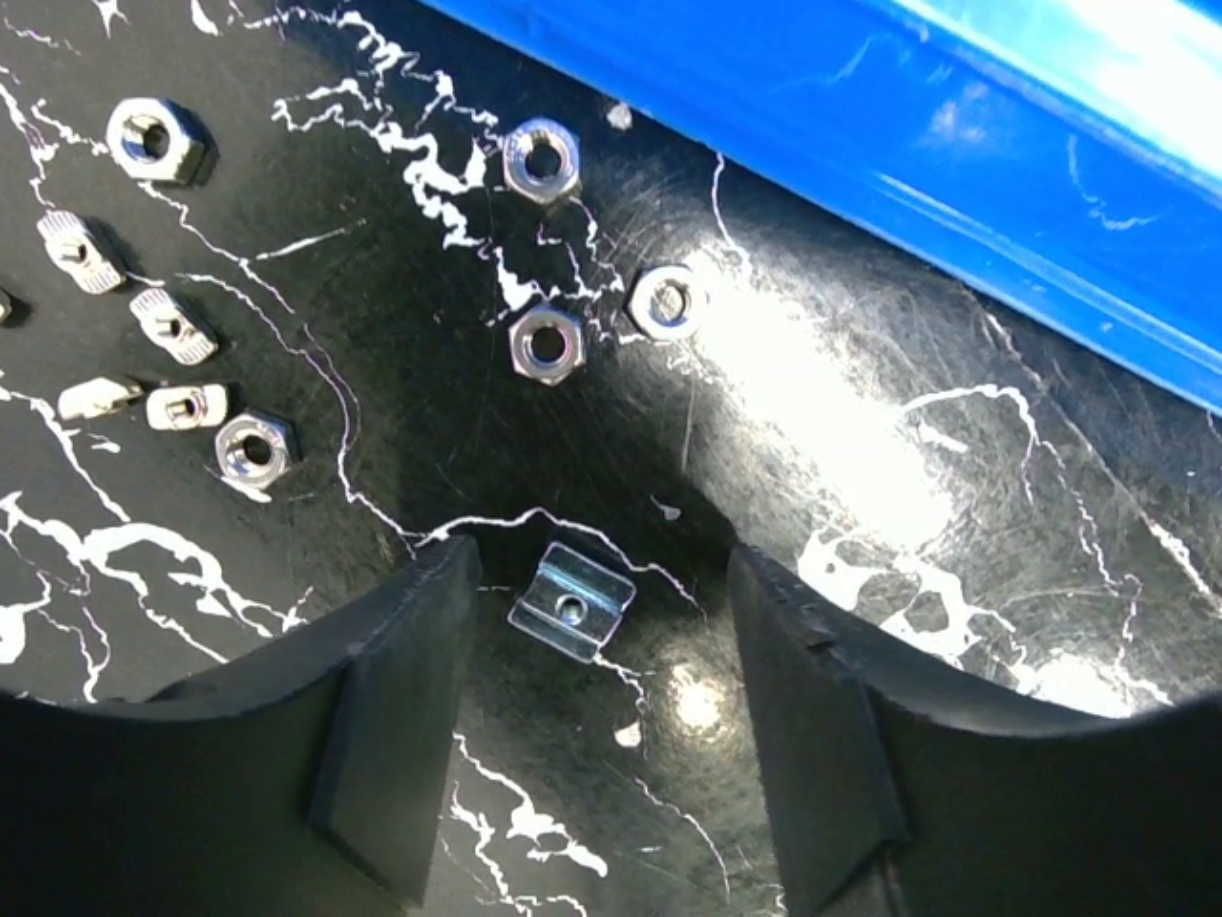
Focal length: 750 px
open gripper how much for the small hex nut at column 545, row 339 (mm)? Approximately 14 millimetres.
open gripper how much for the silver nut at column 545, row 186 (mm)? Approximately 14 millimetres.
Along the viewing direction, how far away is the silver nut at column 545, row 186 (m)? 0.134 metres or so.
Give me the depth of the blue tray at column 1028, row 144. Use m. Somewhere near 0.130 metres.
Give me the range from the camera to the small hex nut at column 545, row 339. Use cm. Depth: 14.3 centimetres.
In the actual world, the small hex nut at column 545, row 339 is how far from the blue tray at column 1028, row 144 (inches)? That's roughly 3.7 inches.
